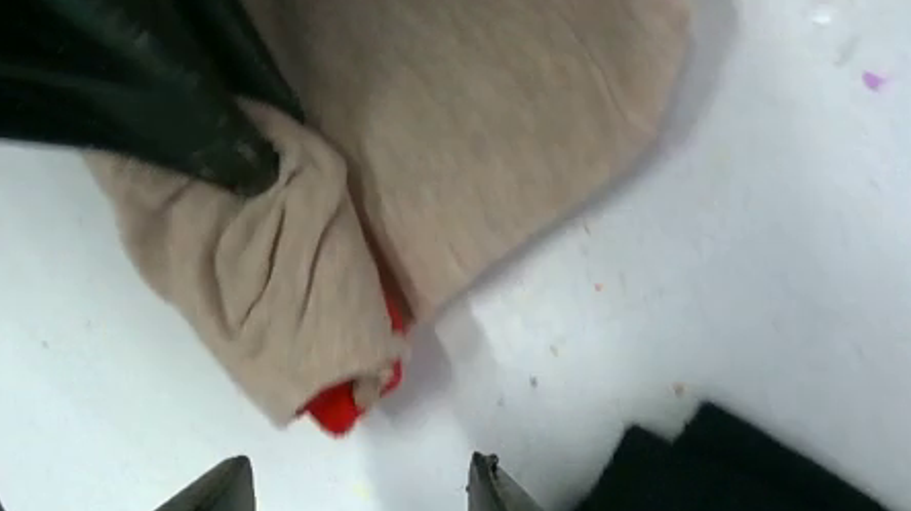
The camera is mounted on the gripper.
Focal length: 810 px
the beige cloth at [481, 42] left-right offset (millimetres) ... 23 to the right
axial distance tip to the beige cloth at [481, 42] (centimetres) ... 6.3
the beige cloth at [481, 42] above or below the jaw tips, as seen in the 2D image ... above
